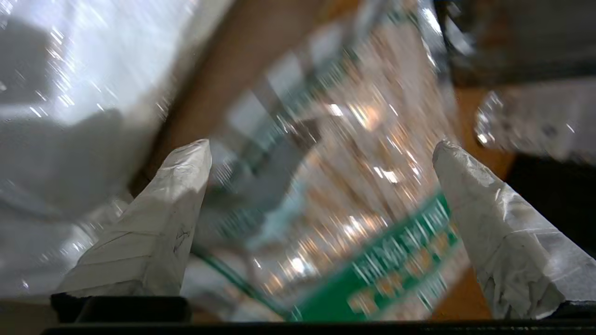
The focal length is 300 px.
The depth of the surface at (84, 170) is 0.208 metres.
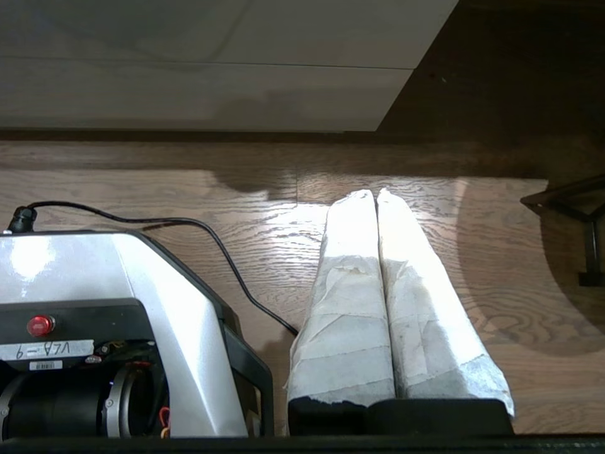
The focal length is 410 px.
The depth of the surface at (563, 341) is 0.843 metres.
